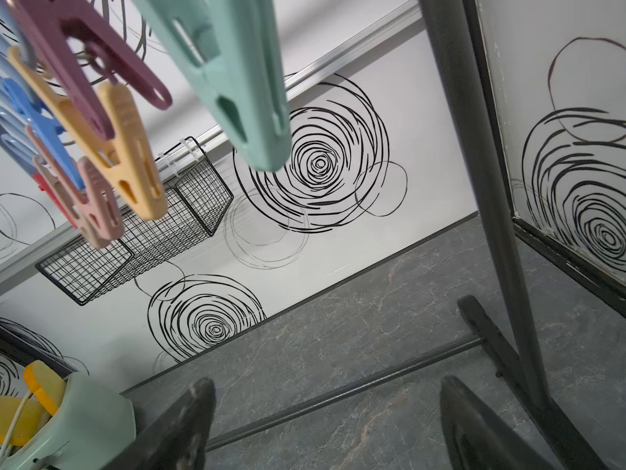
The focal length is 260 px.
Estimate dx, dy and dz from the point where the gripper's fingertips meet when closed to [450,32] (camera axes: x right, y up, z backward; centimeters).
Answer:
(5.8, 13.9, -2.4)

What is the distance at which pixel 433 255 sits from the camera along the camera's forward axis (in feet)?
1.705

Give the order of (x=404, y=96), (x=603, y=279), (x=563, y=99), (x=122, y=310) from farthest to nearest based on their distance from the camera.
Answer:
(x=122, y=310) → (x=404, y=96) → (x=603, y=279) → (x=563, y=99)

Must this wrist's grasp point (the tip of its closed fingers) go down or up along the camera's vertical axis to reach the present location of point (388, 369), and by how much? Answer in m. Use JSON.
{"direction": "down", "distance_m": 0.141}

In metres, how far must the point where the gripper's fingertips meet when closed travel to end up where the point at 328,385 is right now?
0.390

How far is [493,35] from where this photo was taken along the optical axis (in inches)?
15.24

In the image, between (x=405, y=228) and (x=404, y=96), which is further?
(x=405, y=228)

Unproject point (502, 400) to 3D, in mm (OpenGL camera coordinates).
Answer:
(224, -182, -297)

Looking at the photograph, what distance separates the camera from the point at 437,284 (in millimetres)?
463

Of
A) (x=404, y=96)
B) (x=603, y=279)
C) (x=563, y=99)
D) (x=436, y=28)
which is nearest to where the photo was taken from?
(x=436, y=28)

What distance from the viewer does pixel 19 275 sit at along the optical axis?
0.653 m

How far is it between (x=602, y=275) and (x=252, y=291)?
678mm

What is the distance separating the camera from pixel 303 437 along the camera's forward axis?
0.398 metres

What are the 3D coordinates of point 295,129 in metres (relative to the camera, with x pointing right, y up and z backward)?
(-0.032, 0.195, -0.527)

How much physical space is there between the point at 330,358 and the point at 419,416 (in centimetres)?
17.9

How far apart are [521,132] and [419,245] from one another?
0.883 ft

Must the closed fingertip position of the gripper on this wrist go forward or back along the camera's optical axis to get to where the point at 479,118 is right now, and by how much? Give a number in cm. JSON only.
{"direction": "forward", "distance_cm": 3.9}

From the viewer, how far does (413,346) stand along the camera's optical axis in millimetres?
405

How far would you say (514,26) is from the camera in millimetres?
342

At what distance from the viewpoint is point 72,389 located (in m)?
0.571

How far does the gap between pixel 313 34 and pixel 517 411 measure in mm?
574

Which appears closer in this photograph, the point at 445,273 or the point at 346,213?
the point at 445,273

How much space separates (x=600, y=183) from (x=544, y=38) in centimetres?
18.5

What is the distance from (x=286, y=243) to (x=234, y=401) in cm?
32.0

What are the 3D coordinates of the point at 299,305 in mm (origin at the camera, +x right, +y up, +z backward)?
(-31, -167, -668)

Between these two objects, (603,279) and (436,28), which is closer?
(436,28)

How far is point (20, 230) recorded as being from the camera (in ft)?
1.984
